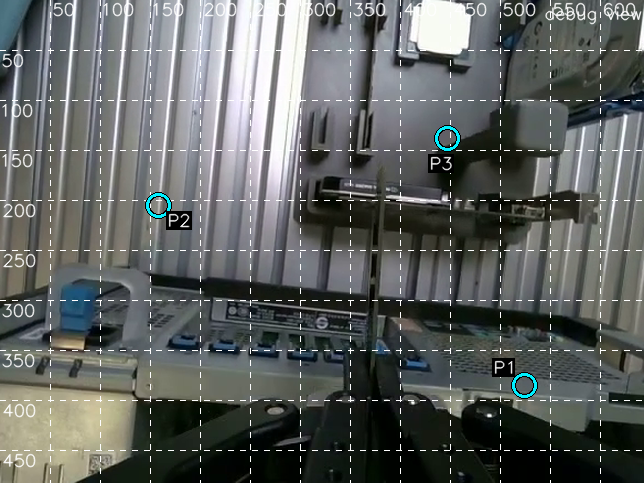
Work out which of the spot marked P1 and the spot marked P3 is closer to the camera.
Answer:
The spot marked P1 is closer.
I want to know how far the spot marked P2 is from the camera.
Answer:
362 millimeters from the camera.
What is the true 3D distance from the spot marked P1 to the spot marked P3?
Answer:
roughly 217 millimeters
